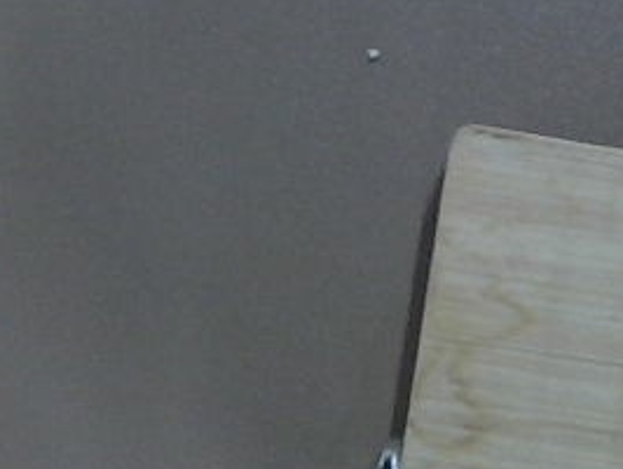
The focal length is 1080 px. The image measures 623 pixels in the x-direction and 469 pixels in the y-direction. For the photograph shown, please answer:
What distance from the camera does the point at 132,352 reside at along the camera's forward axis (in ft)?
0.73

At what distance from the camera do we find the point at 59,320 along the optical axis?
0.742 feet

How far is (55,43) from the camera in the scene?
0.23m

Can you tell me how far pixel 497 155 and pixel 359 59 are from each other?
0.04 meters

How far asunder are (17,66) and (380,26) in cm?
7.4

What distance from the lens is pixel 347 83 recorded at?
224 millimetres

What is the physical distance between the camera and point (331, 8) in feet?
0.74

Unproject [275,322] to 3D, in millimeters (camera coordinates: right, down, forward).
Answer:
(-7, 18, 221)

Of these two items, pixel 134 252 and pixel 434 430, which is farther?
pixel 134 252

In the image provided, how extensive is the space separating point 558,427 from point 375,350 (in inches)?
1.62

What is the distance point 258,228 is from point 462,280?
1.80 inches

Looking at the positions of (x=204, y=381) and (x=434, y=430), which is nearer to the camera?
(x=434, y=430)

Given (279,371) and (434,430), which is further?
(279,371)

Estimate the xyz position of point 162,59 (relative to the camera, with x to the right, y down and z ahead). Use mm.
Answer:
(-30, -36, 229)

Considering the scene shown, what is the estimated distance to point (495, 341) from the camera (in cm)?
19.9

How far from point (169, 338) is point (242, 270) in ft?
0.07

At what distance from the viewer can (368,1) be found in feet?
0.74

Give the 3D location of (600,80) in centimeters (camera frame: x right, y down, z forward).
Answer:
(6.0, -3.2, 21.8)

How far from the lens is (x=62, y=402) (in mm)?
224

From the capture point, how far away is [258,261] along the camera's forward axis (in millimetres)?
223

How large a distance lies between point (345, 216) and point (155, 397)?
5.2 centimetres
